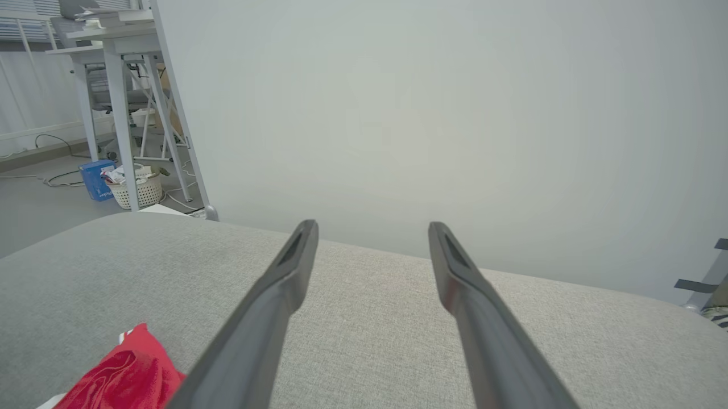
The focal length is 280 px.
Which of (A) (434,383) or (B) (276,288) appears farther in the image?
(A) (434,383)

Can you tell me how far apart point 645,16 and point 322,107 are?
1.727ft

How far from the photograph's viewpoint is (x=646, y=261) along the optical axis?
0.482 metres

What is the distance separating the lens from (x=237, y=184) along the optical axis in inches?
30.88

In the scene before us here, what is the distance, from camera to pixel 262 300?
70 mm

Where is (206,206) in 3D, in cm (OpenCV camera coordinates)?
(-48.7, 1.2, 86.9)

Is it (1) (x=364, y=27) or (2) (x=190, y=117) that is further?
(2) (x=190, y=117)

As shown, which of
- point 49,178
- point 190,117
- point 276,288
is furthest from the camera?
point 49,178

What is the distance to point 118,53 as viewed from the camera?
3.158 ft

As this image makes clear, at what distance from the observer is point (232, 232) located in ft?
1.654

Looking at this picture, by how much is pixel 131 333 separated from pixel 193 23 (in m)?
0.663

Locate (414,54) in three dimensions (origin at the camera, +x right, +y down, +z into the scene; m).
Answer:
(0.090, -0.258, 0.485)

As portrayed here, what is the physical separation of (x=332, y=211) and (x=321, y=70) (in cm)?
31.8

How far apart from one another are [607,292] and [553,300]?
10.1 centimetres

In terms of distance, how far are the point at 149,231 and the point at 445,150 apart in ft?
1.853

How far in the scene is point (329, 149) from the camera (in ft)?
2.050

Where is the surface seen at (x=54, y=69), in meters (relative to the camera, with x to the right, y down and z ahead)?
(-2.559, -1.112, 2.177)

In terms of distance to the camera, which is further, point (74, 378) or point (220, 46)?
point (220, 46)

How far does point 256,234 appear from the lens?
0.507 meters

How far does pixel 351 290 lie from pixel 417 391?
0.142 m

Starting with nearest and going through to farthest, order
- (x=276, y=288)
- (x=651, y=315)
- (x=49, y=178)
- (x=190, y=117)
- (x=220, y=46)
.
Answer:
(x=276, y=288)
(x=651, y=315)
(x=220, y=46)
(x=190, y=117)
(x=49, y=178)

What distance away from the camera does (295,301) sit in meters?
0.081

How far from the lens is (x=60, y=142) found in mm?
2438
